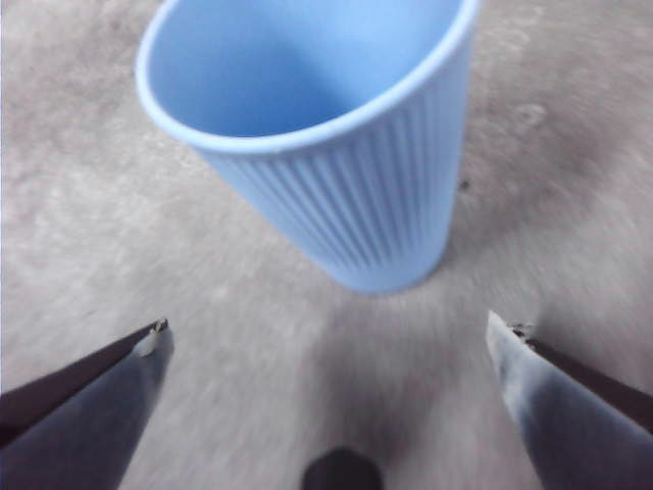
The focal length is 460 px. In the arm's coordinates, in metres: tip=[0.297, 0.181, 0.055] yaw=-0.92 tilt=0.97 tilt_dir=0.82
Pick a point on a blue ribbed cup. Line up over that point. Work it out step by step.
Blue ribbed cup: at (324, 107)
Going straight down, the gripper lands at: (359, 377)
Gap right in the picture ≈ -0.002 m
Gap up in the picture ≈ 0.086 m
Picture right, in the arm's axes = (cos(yaw), sin(yaw)) = (cos(-0.92), sin(-0.92)) = (0.606, -0.796)
Picture up, in the arm's axes = (-sin(yaw), cos(yaw)) = (0.796, 0.606)
Move = gap right · picture right + gap up · picture up = -0.002 · (0.606, -0.796) + 0.086 · (0.796, 0.606) = (0.067, 0.054) m
New position = tip + move = (0.297, 0.181) + (0.067, 0.054) = (0.364, 0.235) m
Distance to move = √(0.067² + 0.054²) = 0.086 m
Lined up to begin with (within 0.02 m)? 0.086 ≥ 0.02, so no
